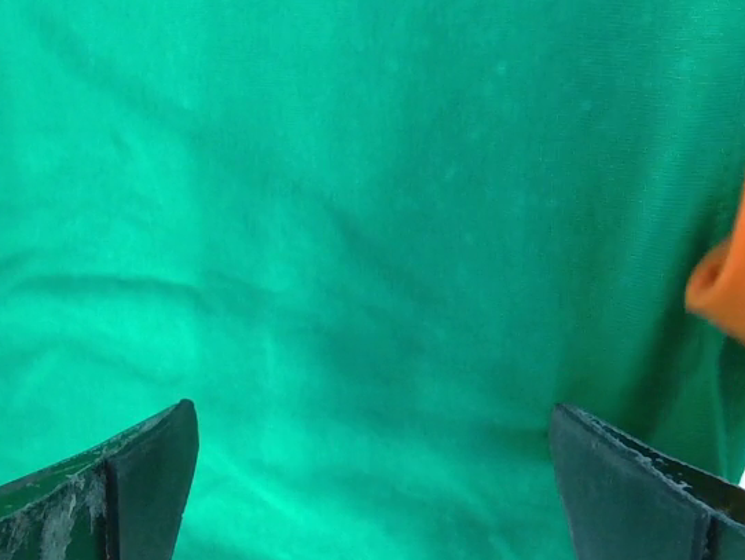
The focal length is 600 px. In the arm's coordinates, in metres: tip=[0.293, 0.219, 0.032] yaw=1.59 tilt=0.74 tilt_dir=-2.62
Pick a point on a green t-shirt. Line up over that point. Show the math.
Green t-shirt: at (334, 216)
Going straight down, the gripper lands at: (402, 393)
Gap right in the image: about -0.019 m
Gap up in the image: about 0.048 m
Image right, in the arm's axes = (cos(yaw), sin(yaw)) = (cos(1.59), sin(1.59)) = (-0.019, 1.000)
Image up, in the arm's axes = (-sin(yaw), cos(yaw)) = (-1.000, -0.019)
Move = gap right * image right + gap up * image up = -0.019 * (-0.019, 1.000) + 0.048 * (-1.000, -0.019) = (-0.048, -0.020) m
New position = tip + move = (0.293, 0.219) + (-0.048, -0.020) = (0.245, 0.199) m
Length of the move = sqrt((-0.048)^2 + (-0.020)^2) = 0.052 m
Lined up already (within 0.02 m)? 0.052 >= 0.02, so no
